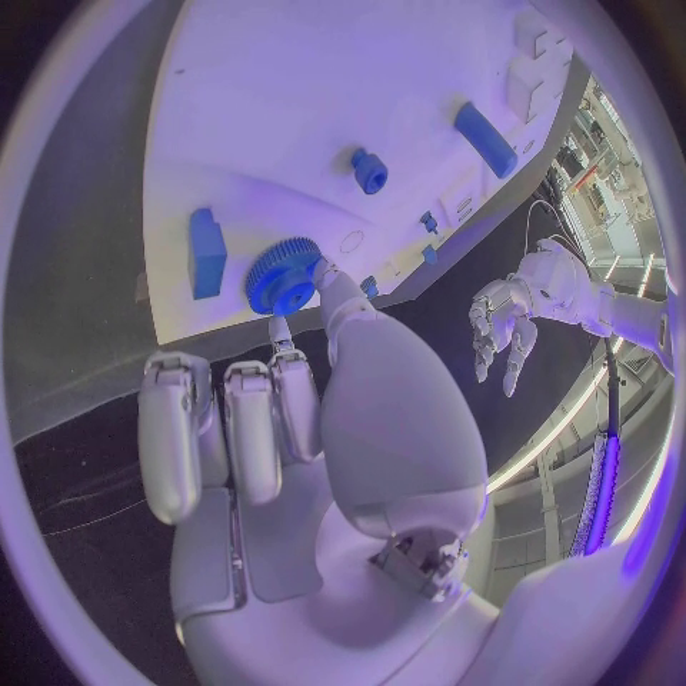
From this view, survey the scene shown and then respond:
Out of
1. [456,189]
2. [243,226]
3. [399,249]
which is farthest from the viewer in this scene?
[399,249]

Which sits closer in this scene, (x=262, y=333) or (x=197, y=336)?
(x=197, y=336)

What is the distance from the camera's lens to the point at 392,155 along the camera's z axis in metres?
0.082

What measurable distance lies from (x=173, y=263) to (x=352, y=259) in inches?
6.06

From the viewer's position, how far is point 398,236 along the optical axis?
0.197 metres

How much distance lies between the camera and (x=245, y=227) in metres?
0.088

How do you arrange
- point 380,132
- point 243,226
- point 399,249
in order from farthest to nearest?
1. point 399,249
2. point 243,226
3. point 380,132

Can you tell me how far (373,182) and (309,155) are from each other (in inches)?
1.18

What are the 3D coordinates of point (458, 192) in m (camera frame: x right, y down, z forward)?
(0.133, -0.132, 0.162)

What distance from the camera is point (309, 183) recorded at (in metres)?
0.075

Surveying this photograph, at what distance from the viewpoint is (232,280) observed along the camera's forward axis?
114mm

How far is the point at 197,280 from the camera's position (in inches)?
2.50

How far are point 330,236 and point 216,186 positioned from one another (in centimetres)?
9.0

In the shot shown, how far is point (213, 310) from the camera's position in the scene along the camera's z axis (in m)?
0.126

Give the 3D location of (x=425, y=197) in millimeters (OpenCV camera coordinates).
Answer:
(86, -112, 155)

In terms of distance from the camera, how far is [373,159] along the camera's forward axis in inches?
2.67

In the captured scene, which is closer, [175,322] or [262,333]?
[175,322]

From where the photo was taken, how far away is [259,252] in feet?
0.358

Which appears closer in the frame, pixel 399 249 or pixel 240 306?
pixel 240 306

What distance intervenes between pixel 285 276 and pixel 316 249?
0.089ft

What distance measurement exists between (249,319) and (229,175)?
121mm

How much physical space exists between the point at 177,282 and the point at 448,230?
13.88 inches

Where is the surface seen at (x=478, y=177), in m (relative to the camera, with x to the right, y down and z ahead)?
(0.166, -0.155, 0.158)
